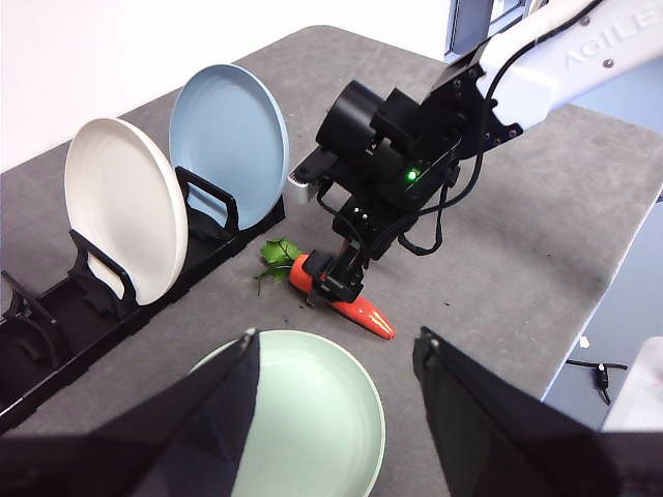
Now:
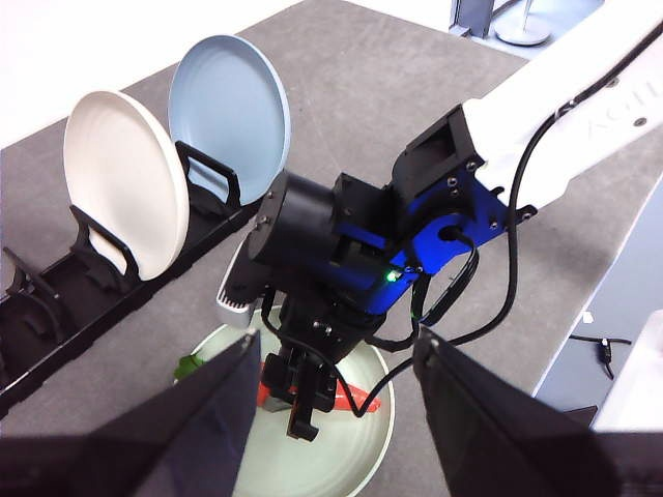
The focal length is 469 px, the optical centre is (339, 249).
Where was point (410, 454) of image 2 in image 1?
[407, 483]
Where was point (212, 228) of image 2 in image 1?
[211, 252]
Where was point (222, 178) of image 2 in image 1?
[221, 203]
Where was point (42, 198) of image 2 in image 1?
[41, 221]
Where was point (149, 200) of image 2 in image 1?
[148, 225]
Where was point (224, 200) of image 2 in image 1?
[222, 225]
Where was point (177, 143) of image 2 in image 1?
[177, 168]
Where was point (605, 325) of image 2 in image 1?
[601, 351]
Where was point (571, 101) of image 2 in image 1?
moved
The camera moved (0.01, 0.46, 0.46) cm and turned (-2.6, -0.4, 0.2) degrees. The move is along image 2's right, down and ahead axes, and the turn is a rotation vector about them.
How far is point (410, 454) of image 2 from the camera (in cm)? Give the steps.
In image 1: (407, 483)
Lens distortion: small
Without the rotation = (407, 483) rotated by (2.6, 0.4, -0.2) degrees = (410, 457)
Shift in y = 457 − 454 = 3 px, too small to triangulate
Depth ≈ 41.0 cm
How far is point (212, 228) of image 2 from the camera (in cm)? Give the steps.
In image 1: (211, 252)
Lens distortion: small
Without the rotation = (211, 252) rotated by (2.6, 0.4, -0.2) degrees = (214, 231)
Shift in y = 231 − 228 = 3 px, too small to triangulate
Depth ≈ 56.5 cm
